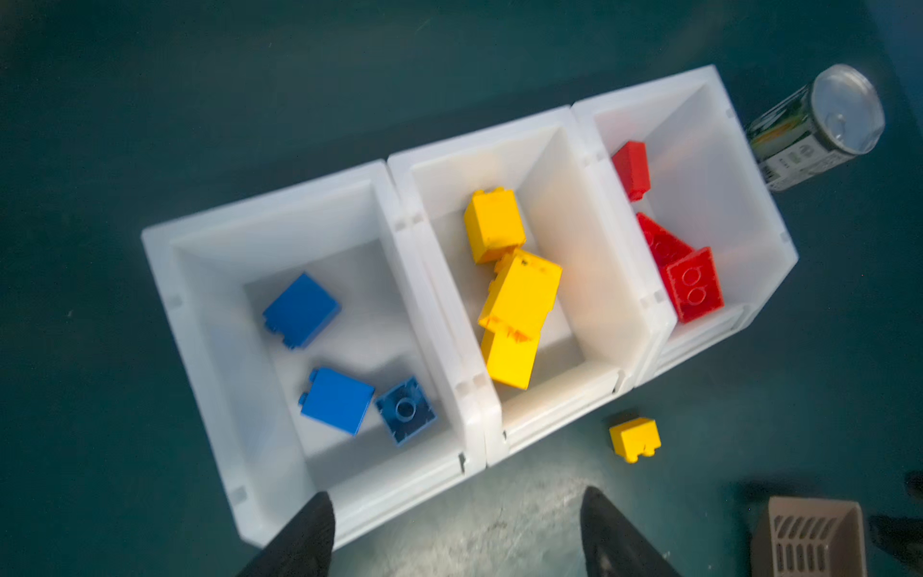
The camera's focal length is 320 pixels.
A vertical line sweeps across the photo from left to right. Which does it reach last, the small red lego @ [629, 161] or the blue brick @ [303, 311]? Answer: the small red lego
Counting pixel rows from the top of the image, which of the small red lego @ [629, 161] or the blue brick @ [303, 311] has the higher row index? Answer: the blue brick
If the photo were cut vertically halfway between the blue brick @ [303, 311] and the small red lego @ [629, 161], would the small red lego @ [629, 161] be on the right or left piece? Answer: right
